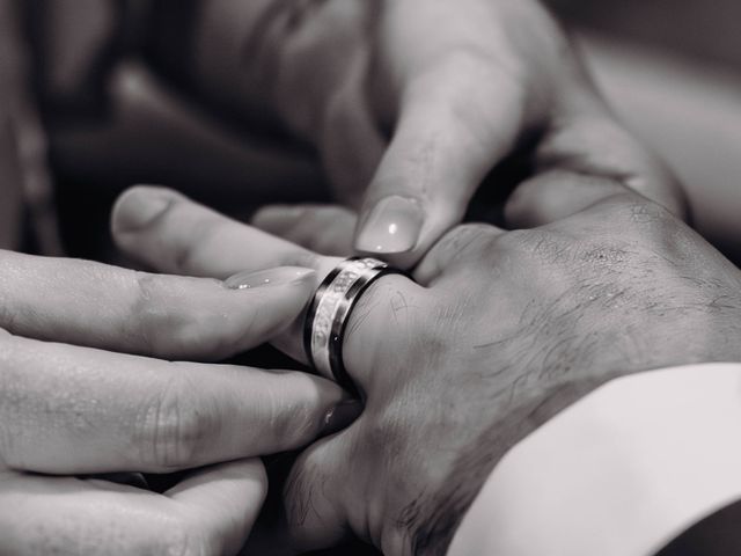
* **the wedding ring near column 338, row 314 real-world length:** 2.1 cm
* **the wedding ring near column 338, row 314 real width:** 0.7 cm
